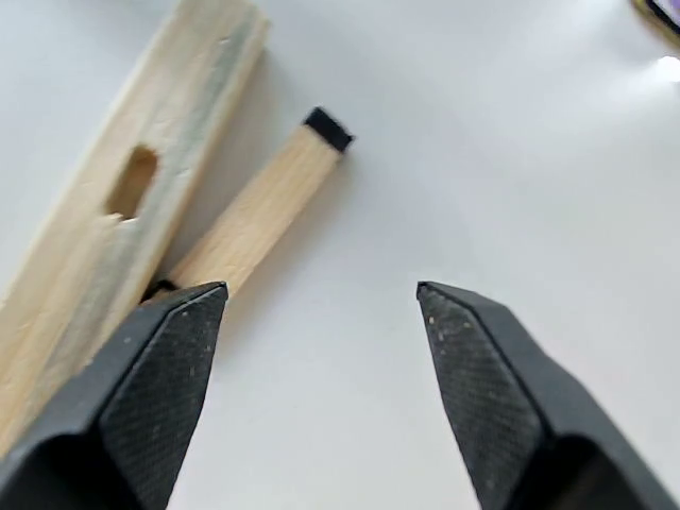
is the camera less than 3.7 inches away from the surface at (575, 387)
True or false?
True.
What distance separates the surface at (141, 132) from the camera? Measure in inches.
Depth: 4.8 inches.
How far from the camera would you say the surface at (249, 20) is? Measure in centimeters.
It's roughly 14.2 centimeters from the lens.
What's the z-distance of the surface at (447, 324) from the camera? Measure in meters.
The depth is 0.080 meters.
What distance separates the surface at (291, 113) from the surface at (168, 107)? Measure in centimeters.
Straight line: 5.5 centimeters.
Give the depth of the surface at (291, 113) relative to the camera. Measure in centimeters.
Its depth is about 15.6 centimeters.
